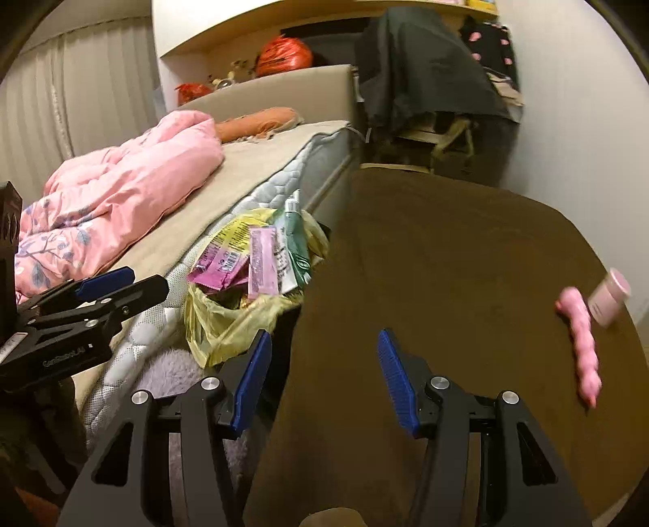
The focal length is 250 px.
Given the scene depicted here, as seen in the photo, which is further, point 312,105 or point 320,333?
point 312,105

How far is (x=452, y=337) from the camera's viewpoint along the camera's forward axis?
0.200 metres

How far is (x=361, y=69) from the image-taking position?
33.78 inches

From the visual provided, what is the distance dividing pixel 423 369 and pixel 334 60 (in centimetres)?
217.9

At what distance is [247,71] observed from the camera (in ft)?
4.935

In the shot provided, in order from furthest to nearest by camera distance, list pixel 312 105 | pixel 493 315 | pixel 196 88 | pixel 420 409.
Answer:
pixel 196 88, pixel 312 105, pixel 493 315, pixel 420 409

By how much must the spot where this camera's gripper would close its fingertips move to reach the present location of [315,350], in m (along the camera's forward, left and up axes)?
(0.073, 0.009, -0.028)

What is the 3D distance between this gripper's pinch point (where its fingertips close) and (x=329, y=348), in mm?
78

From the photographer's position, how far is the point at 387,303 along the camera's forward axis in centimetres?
23.3

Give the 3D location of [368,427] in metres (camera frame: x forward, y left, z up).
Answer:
(0.149, -0.030, -0.108)

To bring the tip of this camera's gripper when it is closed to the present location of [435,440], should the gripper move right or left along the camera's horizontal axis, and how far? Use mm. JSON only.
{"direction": "right", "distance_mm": 29}

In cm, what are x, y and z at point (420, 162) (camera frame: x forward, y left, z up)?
(132.9, -57.4, 66.2)

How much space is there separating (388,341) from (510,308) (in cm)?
20.7

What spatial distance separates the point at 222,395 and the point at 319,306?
16.9 cm

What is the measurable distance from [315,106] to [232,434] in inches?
55.99

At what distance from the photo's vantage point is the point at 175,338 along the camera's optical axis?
29.8cm

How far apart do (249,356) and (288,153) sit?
0.697 metres

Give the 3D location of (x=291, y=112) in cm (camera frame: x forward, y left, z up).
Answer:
(109.6, 17.5, 82.8)

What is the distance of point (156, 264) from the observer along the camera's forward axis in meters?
0.320

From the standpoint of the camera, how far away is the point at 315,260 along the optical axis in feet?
1.148

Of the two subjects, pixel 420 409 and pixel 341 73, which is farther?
pixel 341 73

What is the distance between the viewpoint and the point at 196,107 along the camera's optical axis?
1279mm

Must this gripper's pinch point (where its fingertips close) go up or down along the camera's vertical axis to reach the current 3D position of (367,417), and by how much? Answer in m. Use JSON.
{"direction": "down", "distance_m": 0.066}

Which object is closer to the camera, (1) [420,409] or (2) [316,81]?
(1) [420,409]

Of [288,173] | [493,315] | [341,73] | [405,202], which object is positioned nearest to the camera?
[493,315]

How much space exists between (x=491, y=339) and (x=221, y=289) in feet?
1.002

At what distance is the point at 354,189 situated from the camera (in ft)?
1.420
